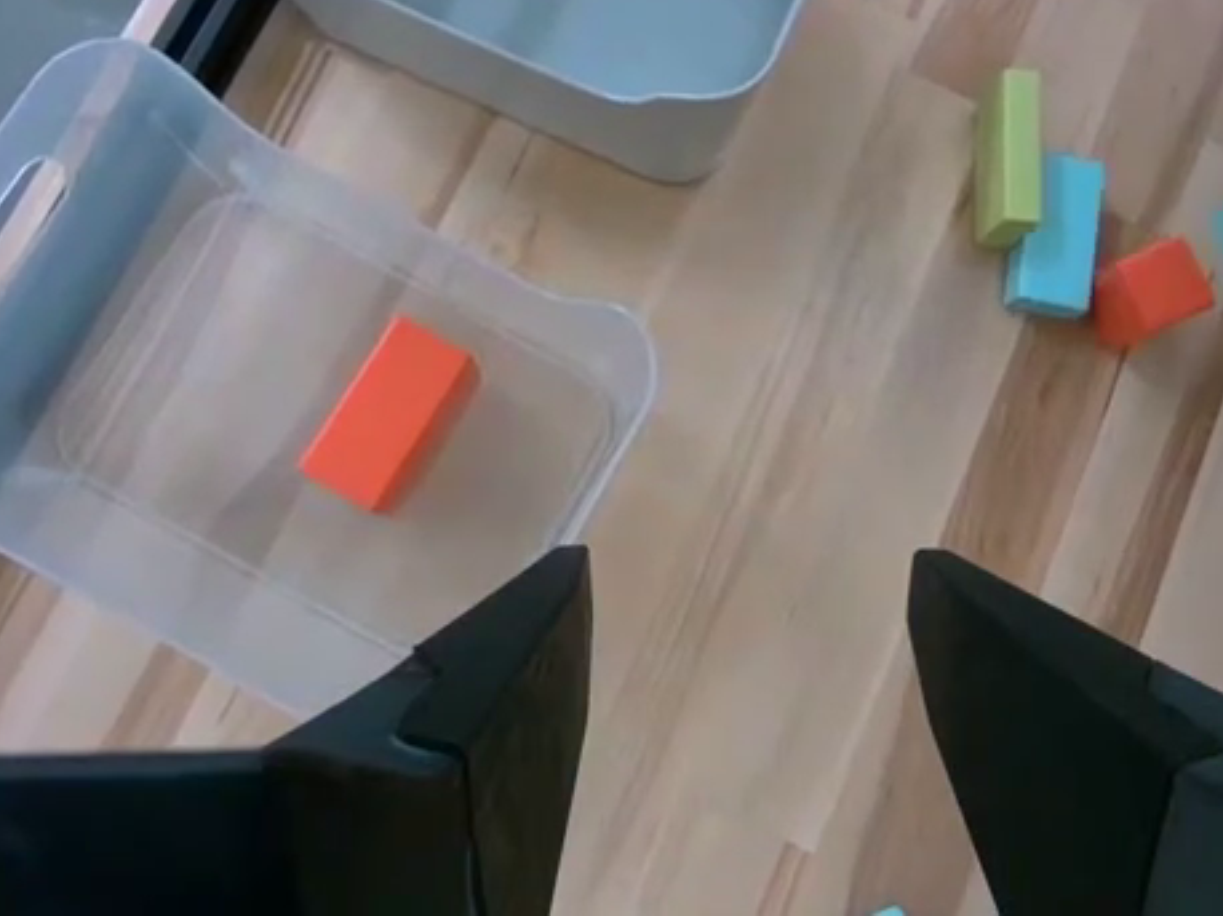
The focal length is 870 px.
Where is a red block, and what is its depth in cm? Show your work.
Pixel: (391, 412)
Opposite edges: (340, 496), (442, 339)
Size in the image = √((442 - 340)² + (496 - 339)²) = 187 px
Physical size ≈ 6.1 cm
Depth = focal length × physical size / size in the image = 870 × 6.1 / 187 = 28.4 cm
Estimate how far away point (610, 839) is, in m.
0.304
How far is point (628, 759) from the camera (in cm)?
30.8
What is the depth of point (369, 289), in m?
0.322
